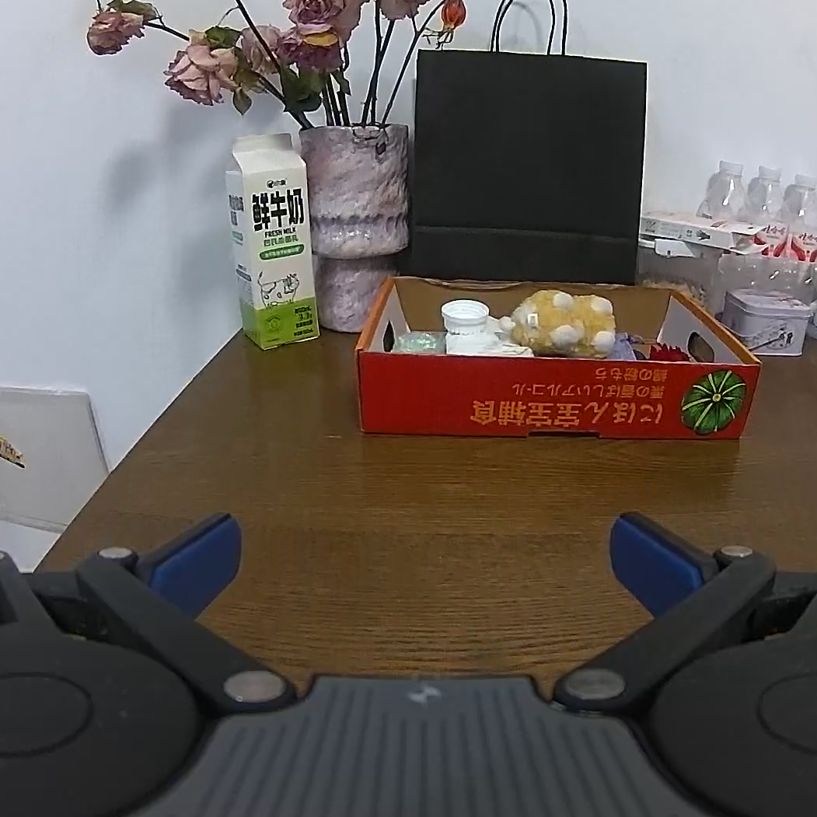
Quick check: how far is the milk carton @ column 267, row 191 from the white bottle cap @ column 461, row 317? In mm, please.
About 253 millimeters, straight-line.
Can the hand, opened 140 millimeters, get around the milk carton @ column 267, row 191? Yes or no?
Yes
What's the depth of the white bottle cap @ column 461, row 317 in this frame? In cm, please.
Approximately 49.4 centimeters.
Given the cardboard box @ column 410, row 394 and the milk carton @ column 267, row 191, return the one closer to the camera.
The cardboard box is closer.
